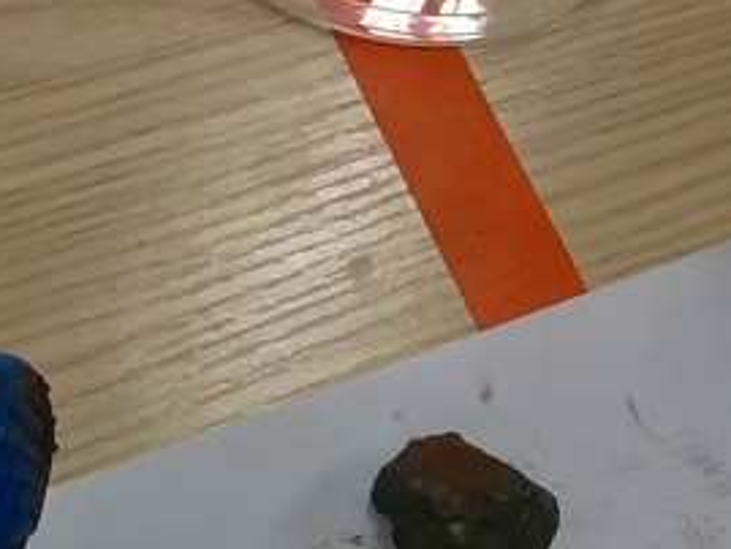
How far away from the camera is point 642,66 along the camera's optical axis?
0.196 m

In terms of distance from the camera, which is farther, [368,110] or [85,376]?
[368,110]

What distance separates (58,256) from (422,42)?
73 millimetres

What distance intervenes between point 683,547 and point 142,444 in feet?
0.265

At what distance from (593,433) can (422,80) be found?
68 mm

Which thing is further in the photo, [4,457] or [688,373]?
[688,373]

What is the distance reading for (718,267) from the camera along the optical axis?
0.579 feet

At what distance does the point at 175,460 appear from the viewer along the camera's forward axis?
0.150m

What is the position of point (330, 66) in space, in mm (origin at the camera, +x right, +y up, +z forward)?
(-6, 35, 187)

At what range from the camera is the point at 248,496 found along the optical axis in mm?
149

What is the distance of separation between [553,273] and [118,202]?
0.070 meters

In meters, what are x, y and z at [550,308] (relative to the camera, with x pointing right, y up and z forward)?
(0.029, -0.006, 0.169)

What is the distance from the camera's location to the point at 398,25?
0.628 ft

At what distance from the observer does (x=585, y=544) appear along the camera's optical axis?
0.153 metres

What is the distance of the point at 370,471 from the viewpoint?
6.04 inches

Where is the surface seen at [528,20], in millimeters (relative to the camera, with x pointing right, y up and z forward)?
(29, 45, 197)

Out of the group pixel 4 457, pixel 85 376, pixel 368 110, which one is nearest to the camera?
pixel 4 457

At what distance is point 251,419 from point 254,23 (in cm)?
7.2

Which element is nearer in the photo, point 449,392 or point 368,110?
point 449,392

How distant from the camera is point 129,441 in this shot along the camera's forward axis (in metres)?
0.152

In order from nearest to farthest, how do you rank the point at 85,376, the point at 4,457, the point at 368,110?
the point at 4,457 → the point at 85,376 → the point at 368,110

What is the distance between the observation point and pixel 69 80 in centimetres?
17.9
